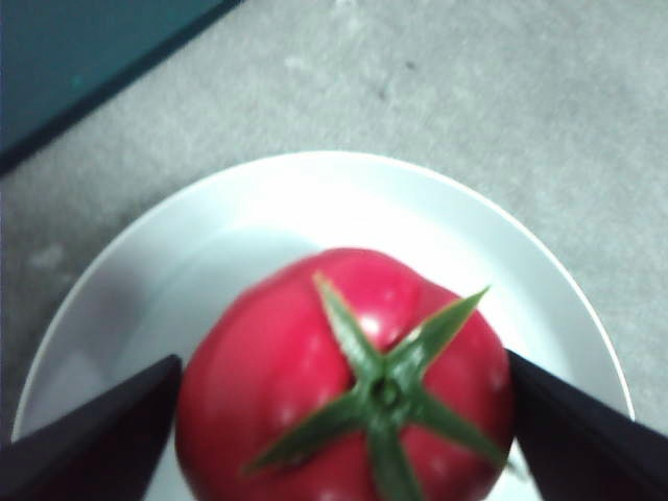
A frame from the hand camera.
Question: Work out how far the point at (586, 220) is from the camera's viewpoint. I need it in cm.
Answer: 21.2 cm.

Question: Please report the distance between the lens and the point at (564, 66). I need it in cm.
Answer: 24.6 cm.

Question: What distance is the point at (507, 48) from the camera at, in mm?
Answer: 242 mm.

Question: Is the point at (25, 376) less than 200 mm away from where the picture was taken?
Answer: Yep.

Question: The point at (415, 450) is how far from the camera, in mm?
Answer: 93 mm.

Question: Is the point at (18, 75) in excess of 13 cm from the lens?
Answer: Yep.

